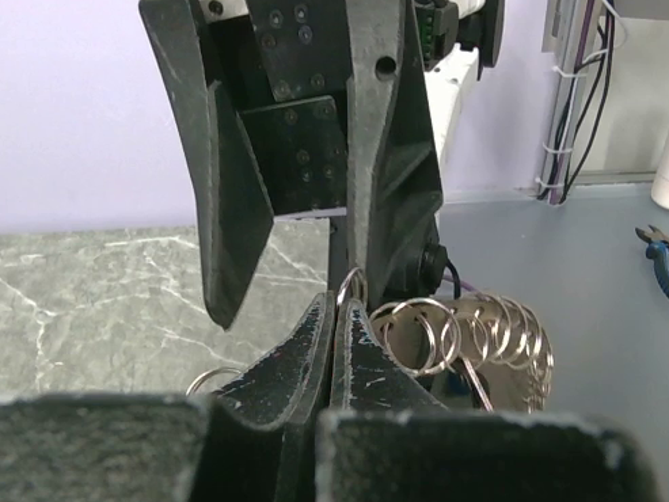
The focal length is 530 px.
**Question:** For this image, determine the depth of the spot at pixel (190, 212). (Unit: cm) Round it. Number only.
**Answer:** 82

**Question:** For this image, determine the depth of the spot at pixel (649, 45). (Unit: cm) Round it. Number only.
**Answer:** 73

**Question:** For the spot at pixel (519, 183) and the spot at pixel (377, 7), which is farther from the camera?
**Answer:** spot at pixel (519, 183)

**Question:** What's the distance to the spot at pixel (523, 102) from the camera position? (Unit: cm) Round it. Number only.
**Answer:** 73

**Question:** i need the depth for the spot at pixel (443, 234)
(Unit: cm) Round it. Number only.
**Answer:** 71

